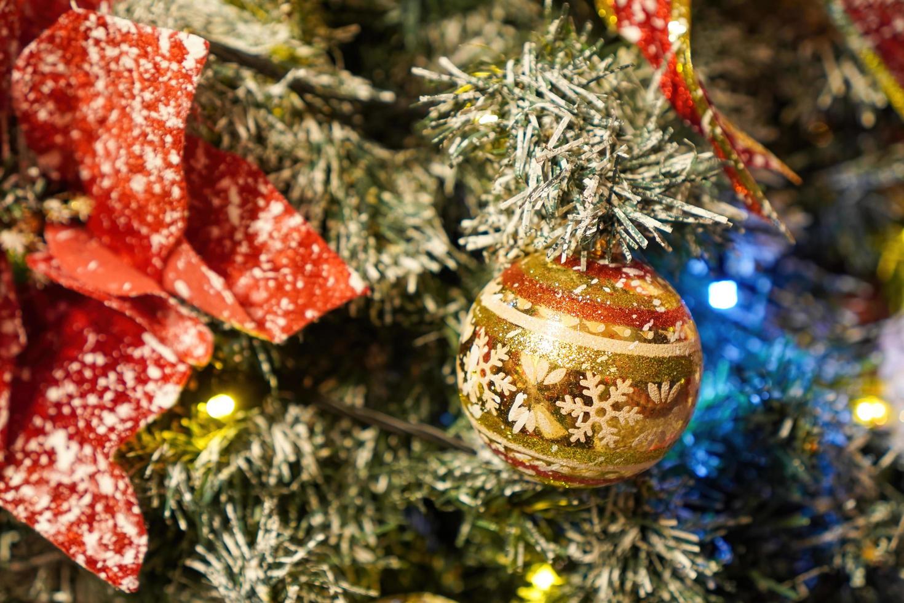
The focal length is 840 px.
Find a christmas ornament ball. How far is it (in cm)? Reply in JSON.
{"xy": [578, 369], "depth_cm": 23.7}
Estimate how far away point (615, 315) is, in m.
0.24
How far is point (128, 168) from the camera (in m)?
0.27
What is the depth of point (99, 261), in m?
0.27
